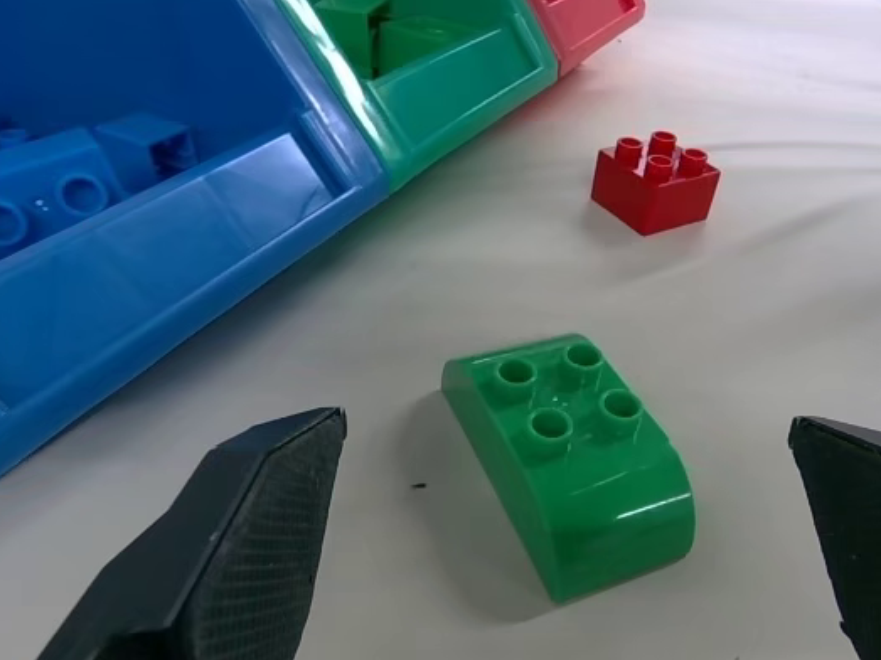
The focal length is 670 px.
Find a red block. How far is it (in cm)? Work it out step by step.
Position in the image: (656, 189)
Edge pixels: (598, 153), (709, 211)
Span in the image = √((709 − 598)² + (211 − 153)²) = 125 px
Physical span ≈ 4.2 cm
Distance from the camera = focal length × physical span / span in the image = 670 × 4.2 / 125 = 22.5 cm
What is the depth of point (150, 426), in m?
0.140
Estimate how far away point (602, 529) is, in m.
0.117
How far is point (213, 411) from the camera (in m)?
0.145
